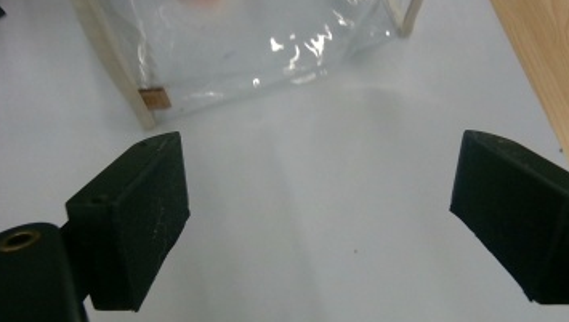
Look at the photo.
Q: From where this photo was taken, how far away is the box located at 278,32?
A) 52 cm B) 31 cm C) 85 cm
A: B) 31 cm
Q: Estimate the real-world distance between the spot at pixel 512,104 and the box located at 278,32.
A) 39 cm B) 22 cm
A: B) 22 cm
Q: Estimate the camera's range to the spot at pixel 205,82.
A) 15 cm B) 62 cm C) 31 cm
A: C) 31 cm
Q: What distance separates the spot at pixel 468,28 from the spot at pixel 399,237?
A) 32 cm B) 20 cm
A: B) 20 cm
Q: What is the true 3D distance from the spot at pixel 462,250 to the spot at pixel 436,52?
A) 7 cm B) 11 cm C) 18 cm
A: C) 18 cm
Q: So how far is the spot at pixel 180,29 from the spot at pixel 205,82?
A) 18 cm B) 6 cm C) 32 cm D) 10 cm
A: B) 6 cm
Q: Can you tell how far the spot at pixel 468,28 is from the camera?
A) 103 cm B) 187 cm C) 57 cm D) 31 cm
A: D) 31 cm
